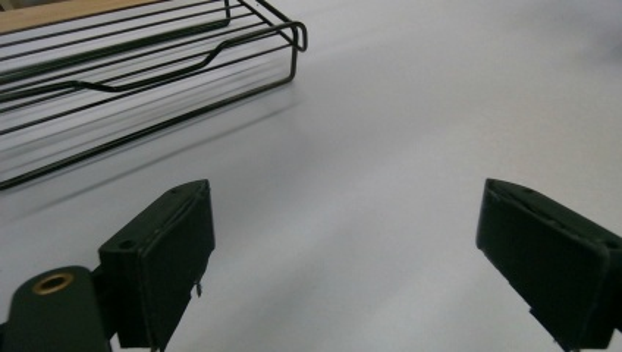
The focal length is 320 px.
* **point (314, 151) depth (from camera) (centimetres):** 20
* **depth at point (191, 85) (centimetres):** 24
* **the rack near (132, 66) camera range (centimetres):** 25
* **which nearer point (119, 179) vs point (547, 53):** point (119, 179)
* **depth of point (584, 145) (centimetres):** 23
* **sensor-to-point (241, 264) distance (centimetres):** 15
